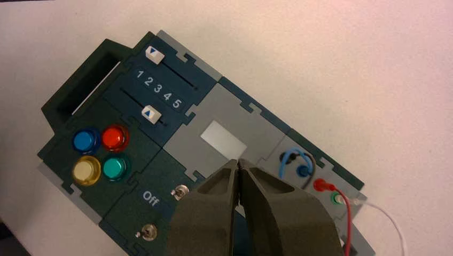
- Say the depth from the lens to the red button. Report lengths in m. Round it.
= 0.25
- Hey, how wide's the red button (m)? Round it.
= 0.03
